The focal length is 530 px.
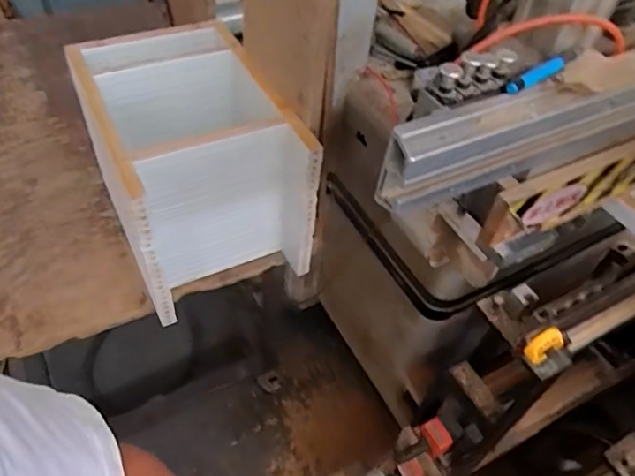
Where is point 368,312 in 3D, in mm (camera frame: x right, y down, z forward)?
(128, 186, 1317)

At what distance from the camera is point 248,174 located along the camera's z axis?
86.4cm

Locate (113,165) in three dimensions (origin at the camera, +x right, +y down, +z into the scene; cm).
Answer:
(-29.3, -10.4, 75.7)

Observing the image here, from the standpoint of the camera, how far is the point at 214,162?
0.82 m

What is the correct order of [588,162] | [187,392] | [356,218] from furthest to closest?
[187,392] > [356,218] > [588,162]

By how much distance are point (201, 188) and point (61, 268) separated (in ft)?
1.27

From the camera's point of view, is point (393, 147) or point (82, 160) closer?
point (393, 147)

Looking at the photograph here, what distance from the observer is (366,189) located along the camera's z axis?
1234 mm

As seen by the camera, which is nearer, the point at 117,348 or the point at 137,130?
the point at 137,130

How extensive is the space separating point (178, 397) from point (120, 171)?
0.87 m

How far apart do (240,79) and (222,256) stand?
343 millimetres

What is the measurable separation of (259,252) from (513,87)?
26.42 inches

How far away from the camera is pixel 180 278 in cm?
100.6

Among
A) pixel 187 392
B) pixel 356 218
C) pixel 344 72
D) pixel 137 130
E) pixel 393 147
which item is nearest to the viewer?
pixel 393 147

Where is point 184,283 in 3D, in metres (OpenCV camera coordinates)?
(-0.256, 0.088, 1.011)

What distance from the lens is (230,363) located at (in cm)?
155.6

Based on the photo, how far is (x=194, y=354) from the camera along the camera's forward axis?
1714mm

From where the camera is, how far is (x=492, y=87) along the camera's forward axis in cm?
46.8

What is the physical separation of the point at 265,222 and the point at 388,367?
591mm

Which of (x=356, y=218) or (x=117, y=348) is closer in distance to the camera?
(x=356, y=218)

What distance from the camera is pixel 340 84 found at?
1.13 metres

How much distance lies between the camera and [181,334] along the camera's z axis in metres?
1.74

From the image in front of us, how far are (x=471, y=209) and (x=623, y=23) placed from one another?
59.8 cm
